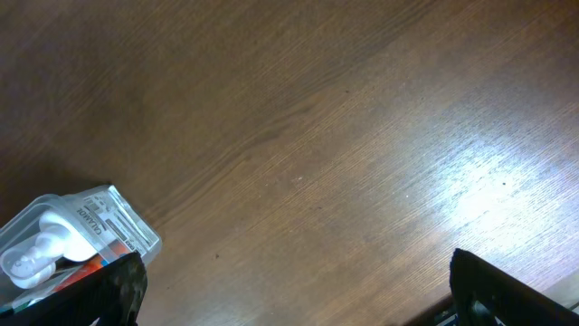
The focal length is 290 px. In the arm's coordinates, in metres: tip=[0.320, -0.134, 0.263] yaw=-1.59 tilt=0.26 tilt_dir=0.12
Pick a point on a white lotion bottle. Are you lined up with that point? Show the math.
White lotion bottle: pixel (27, 261)
Spot straight below the gripper: (296, 153)
Offset right in the picture ≈ -0.239 m
Offset up in the picture ≈ -0.084 m
Picture right, in the arm's axes = (cos(yaw), sin(yaw)) = (cos(-1.59), sin(-1.59)) = (-0.019, -1.000)
Picture up, in the arm's axes = (-sin(yaw), cos(yaw)) = (1.000, -0.019)
Move = offset right × picture right + offset up × picture up = -0.239 × (-0.019, -1.000) + (-0.084) × (1.000, -0.019) = (-0.079, 0.241) m
New position = tip + move = (0.320, -0.134) + (-0.079, 0.241) = (0.241, 0.107) m
Length of the move = √((-0.079)² + 0.241²) = 0.254 m
Lined up (within 0.02 m)? 0.254 ≥ 0.02, so no
